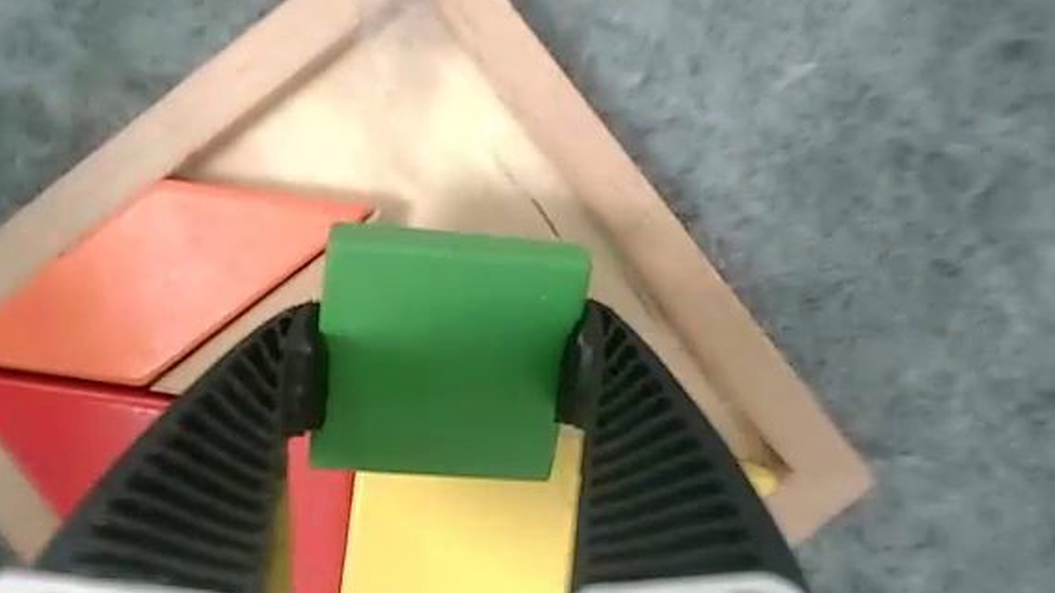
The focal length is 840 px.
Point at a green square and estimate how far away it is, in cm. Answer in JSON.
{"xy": [453, 348], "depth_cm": 11.8}
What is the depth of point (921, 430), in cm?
16.2
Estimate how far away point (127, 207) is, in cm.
15.3
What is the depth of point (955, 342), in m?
0.161
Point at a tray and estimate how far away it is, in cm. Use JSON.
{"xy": [609, 199], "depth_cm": 15.7}
